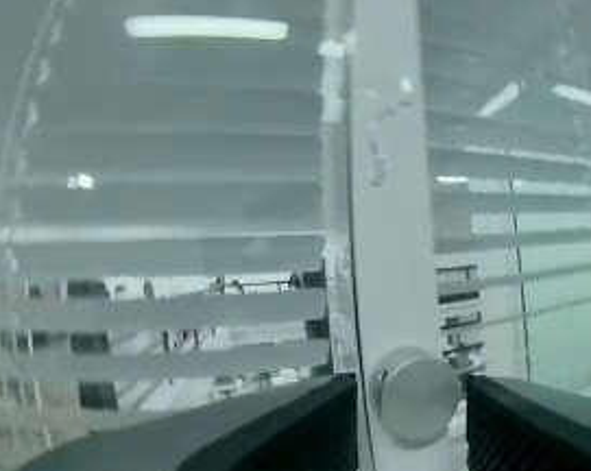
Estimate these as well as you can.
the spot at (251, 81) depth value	14.0 centimetres.
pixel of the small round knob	(419, 393)
